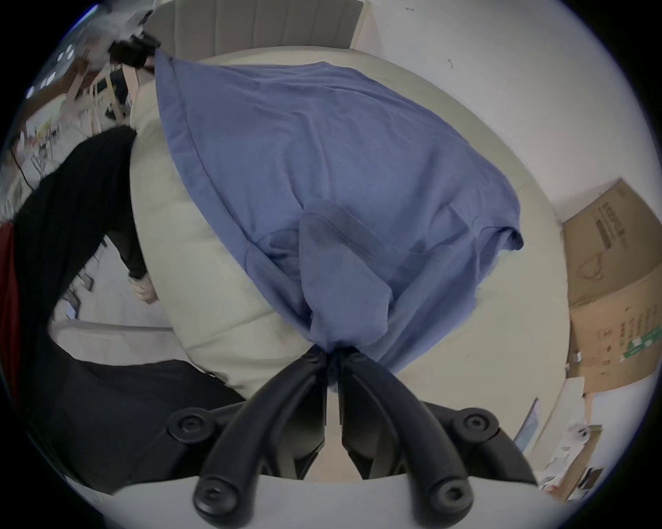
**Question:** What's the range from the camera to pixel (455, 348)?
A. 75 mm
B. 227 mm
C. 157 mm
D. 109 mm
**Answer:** C

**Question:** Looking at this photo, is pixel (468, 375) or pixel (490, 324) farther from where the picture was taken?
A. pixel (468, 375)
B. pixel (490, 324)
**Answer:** B

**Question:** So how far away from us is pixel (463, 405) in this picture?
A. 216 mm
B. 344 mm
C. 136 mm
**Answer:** C

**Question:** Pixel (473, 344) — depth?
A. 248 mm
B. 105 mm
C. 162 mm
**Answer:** C

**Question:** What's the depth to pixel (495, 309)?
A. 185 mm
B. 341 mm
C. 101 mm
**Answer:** A

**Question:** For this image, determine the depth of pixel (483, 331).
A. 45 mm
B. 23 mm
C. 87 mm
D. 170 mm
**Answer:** D

